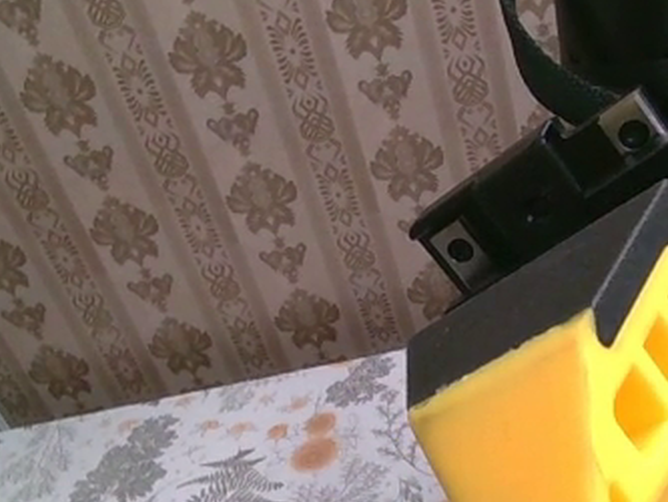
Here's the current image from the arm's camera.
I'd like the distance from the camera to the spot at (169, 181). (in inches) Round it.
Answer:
30 in
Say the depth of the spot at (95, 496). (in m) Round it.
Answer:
0.69 m
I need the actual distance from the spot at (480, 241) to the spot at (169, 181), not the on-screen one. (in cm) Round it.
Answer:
63 cm
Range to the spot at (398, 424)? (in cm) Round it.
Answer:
65 cm
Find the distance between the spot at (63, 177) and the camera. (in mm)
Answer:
775 mm
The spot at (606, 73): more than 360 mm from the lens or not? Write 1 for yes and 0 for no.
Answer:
0
